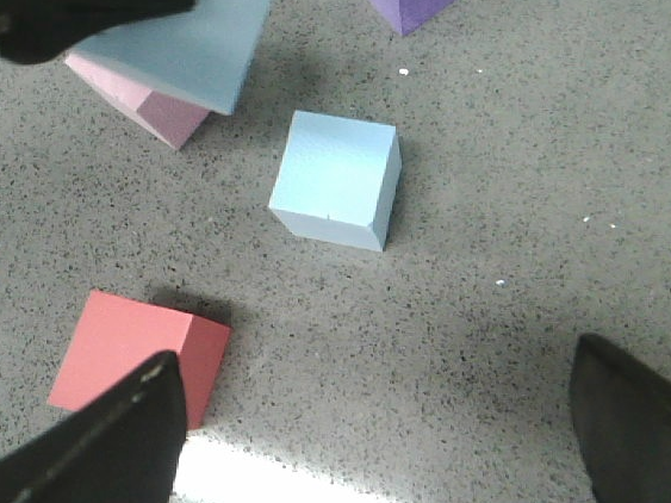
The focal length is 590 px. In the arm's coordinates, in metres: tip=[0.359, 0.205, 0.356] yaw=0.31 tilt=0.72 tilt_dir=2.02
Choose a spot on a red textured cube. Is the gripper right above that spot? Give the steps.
Red textured cube: pixel (120, 330)
Spot straight below the gripper: (439, 422)
Gap right in the picture: about -0.160 m
Gap up in the picture: about 0.048 m
Picture right, in the arm's axes = (cos(yaw), sin(yaw)) = (cos(0.31), sin(0.31)) = (0.952, 0.305)
Picture up, in the arm's axes = (-sin(yaw), cos(yaw)) = (-0.305, 0.952)
Move = gap right * picture right + gap up * picture up = -0.160 * (0.952, 0.305) + 0.048 * (-0.305, 0.952) = (-0.167, -0.003) m
New position = tip + move = (0.359, 0.205) + (-0.167, -0.003) = (0.192, 0.202) m
Length of the move = sqrt((-0.167)^2 + (-0.003)^2) = 0.167 m
Lined up (within 0.02 m)? 0.167 >= 0.02, so no
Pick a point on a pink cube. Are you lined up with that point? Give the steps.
Pink cube: pixel (171, 118)
Spot straight below the gripper: (439, 422)
Gap right in the picture: about -0.158 m
Gap up in the picture: about 0.187 m
Picture right, in the arm's axes = (cos(yaw), sin(yaw)) = (cos(0.31), sin(0.31)) = (0.952, 0.305)
Picture up, in the arm's axes = (-sin(yaw), cos(yaw)) = (-0.305, 0.952)
Move = gap right * picture right + gap up * picture up = -0.158 * (0.952, 0.305) + 0.187 * (-0.305, 0.952) = (-0.207, 0.130) m
New position = tip + move = (0.359, 0.205) + (-0.207, 0.130) = (0.152, 0.335) m
Length of the move = sqrt((-0.207)^2 + 0.130^2) = 0.244 m
Lined up (within 0.02 m)? 0.244 >= 0.02, so no
